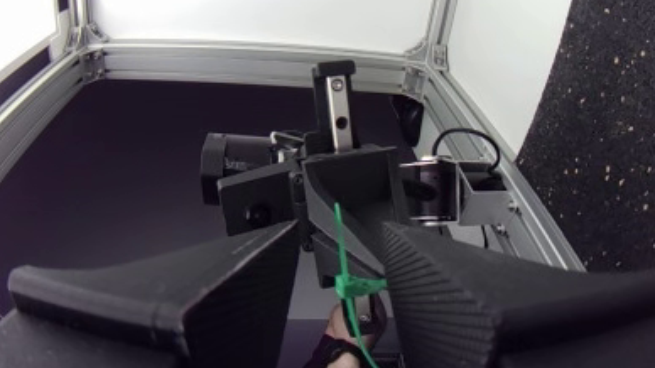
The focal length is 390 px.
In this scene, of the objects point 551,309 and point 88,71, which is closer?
point 551,309

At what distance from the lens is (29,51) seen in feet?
1.665

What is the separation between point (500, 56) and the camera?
1.707 ft

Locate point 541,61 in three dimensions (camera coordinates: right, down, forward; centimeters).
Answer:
(27.4, -14.9, 41.8)

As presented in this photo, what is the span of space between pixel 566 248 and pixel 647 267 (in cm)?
11.3

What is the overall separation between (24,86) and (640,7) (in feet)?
2.830

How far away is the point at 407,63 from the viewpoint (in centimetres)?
73.5

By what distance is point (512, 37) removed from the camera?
18.97 inches

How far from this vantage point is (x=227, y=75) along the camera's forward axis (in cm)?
73.1

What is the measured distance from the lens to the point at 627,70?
265 millimetres

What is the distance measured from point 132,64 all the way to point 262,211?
2.146 feet

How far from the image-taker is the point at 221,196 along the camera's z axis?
0.718ft

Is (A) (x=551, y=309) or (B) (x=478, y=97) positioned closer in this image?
(A) (x=551, y=309)

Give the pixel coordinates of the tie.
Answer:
(360, 287)

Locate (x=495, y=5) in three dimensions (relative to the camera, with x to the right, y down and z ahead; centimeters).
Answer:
(26.8, -27.7, 52.0)

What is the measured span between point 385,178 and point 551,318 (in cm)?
15.3

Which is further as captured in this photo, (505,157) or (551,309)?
(505,157)

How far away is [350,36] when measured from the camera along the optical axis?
0.739 meters
